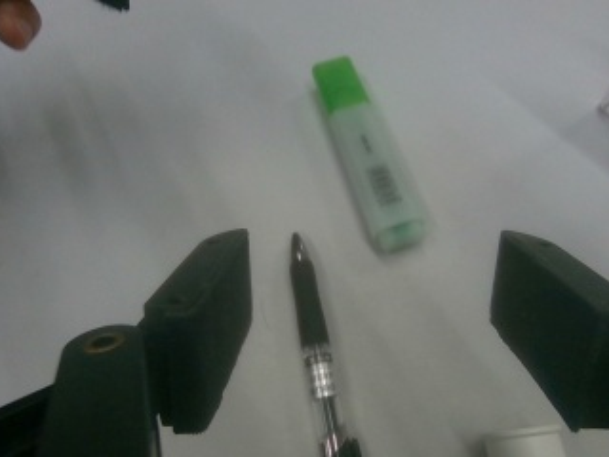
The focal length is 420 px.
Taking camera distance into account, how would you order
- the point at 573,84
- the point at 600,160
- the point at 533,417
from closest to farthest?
the point at 533,417 → the point at 600,160 → the point at 573,84

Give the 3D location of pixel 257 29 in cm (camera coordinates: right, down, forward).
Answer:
(-3.2, -13.9, 29.0)

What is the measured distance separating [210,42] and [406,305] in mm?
225

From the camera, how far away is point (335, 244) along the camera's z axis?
0.201 metres

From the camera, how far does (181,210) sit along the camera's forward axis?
0.225m

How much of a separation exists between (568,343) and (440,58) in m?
0.224

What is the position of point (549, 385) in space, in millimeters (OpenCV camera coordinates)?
(47, 30, 75)

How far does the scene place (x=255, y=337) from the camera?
0.608ft

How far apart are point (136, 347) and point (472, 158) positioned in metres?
0.195

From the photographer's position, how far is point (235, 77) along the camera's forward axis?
0.886 feet

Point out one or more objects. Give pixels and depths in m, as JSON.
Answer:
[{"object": "black pen", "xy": [313, 334], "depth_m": 0.171}]

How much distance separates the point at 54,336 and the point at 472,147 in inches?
8.97

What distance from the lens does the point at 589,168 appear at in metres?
0.198

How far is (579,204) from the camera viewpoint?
0.190 metres

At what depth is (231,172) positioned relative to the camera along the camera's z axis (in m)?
0.233

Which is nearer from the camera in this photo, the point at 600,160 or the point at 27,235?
the point at 600,160

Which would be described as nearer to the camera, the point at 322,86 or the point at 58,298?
the point at 58,298

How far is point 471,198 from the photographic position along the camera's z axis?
20.1 centimetres
